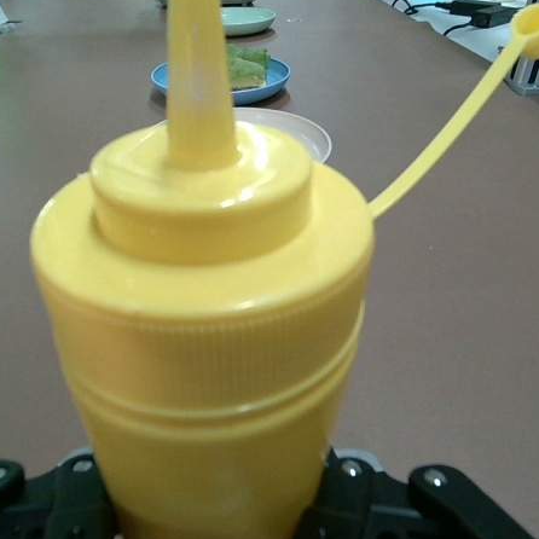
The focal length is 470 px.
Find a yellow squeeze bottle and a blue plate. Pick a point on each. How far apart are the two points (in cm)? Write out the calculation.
Yellow squeeze bottle: pixel (201, 264), depth ~ 6.5 cm
Blue plate: pixel (278, 73), depth ~ 68.9 cm
Offset across the image ~ 27.4 cm
Depth offset = 68.9 - 6.5 = 62.4 cm
Total distance = sqrt(offset across the image**2 + depth offset**2) = sqrt(27.4**2 + 62.4**2) = 68.2 cm
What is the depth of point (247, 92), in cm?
60.1
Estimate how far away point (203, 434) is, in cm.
7.0
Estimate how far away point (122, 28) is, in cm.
102.4
